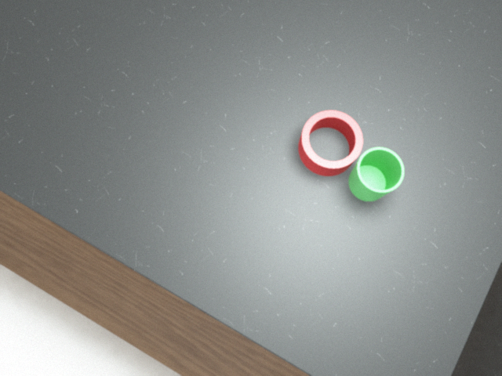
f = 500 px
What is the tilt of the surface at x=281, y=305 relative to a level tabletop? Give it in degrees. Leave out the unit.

0

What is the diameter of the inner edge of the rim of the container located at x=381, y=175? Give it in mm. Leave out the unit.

65

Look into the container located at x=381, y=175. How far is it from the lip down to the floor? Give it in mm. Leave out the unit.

75

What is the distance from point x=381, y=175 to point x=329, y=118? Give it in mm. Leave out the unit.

131

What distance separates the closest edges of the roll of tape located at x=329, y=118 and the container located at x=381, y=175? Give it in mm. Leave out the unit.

5

